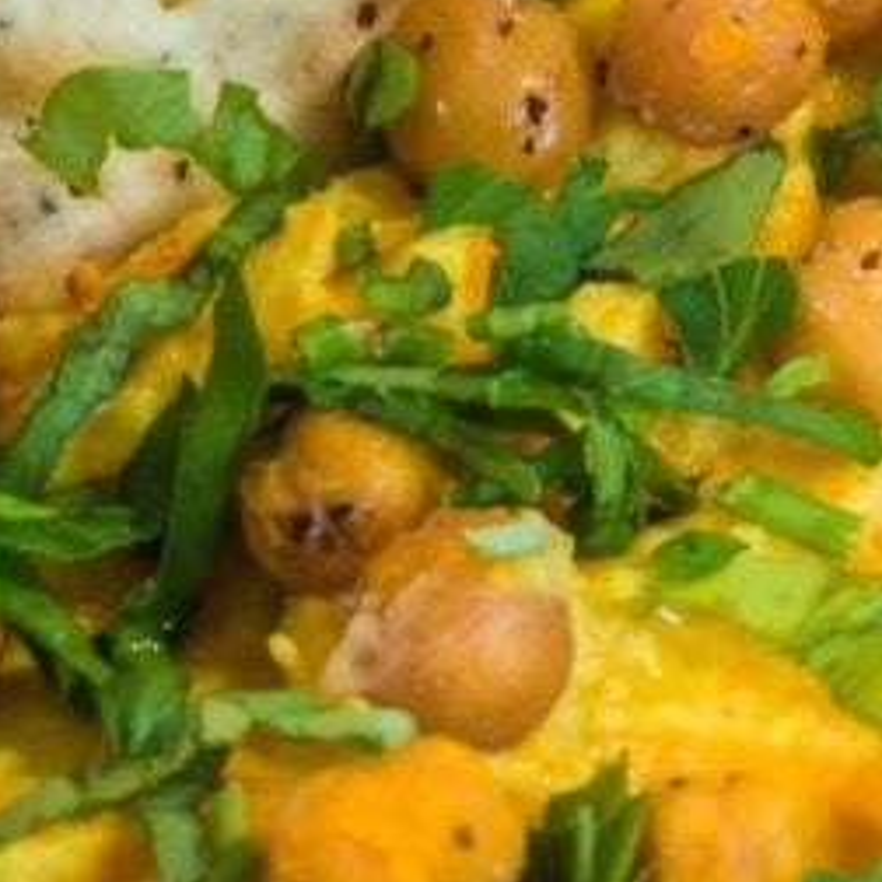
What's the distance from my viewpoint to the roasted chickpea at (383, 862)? 25.0 centimeters
